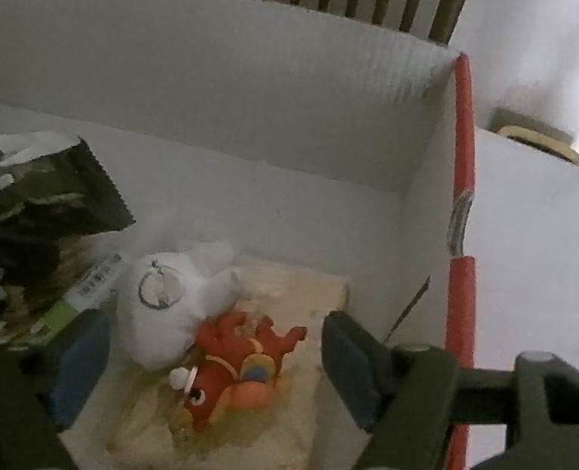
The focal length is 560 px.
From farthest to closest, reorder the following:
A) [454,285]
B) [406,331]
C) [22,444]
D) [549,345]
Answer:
1. [549,345]
2. [406,331]
3. [454,285]
4. [22,444]

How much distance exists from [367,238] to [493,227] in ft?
0.277

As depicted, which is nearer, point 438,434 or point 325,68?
point 438,434

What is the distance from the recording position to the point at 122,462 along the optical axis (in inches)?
8.39

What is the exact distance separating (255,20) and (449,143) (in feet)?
0.350

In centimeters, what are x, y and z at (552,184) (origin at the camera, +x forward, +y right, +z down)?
(35.6, 18.1, -3.1)

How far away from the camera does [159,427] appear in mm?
211

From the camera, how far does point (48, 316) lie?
0.228 metres

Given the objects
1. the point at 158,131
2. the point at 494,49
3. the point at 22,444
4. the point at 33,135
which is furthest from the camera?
the point at 494,49

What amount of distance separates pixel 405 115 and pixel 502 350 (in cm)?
13.3

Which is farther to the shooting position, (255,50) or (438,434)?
(255,50)

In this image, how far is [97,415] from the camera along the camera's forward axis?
22.5 cm

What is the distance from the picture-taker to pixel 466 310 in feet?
0.554

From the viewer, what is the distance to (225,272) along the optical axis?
0.708ft

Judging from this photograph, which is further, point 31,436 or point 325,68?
point 325,68

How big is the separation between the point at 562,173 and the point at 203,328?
0.284 m

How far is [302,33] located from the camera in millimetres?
253

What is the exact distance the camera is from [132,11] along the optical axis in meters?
0.258

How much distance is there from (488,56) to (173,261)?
98.8 centimetres

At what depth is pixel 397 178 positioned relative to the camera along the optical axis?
0.314 m

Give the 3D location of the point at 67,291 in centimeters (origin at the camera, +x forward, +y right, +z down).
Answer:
(23.6, -9.8, 2.6)

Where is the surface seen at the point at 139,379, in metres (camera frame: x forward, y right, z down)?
(0.223, -0.061, 0.061)

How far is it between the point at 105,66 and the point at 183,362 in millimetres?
174
